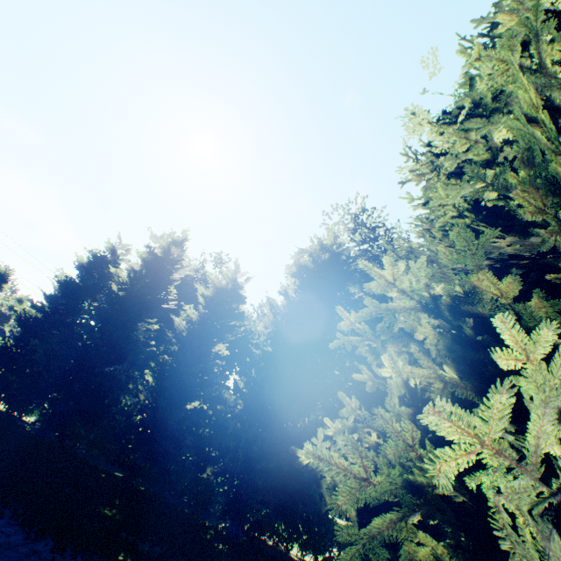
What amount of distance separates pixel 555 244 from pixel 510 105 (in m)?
3.41

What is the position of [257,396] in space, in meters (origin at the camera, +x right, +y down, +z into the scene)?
(-1.10, 5.51, 13.30)

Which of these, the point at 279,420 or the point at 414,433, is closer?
the point at 414,433

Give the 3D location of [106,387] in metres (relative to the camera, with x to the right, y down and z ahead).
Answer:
(-9.02, 5.57, 14.55)

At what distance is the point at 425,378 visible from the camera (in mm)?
4059

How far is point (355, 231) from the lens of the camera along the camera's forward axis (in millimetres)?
26391

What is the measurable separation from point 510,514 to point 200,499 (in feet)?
46.2

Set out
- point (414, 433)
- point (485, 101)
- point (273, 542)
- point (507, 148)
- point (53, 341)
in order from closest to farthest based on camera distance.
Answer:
point (414, 433) → point (485, 101) → point (507, 148) → point (273, 542) → point (53, 341)

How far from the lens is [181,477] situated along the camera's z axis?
45.3ft

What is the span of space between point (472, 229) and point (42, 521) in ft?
43.2

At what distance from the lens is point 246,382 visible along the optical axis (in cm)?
1310

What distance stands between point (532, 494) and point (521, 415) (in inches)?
102

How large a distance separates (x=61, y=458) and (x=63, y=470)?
6.40ft

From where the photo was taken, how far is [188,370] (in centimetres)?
1412

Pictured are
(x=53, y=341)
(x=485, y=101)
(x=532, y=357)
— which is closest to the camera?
(x=532, y=357)

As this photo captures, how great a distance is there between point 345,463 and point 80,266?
20534mm

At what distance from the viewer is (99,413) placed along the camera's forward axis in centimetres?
1444

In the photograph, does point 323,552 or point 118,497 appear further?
point 323,552

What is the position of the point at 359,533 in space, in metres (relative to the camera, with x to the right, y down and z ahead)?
(0.94, 3.00, 3.32)

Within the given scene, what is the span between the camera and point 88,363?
14906 mm

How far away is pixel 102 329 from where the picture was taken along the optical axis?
14.9 metres

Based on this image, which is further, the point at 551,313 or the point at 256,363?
the point at 256,363

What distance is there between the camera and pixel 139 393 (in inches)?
571
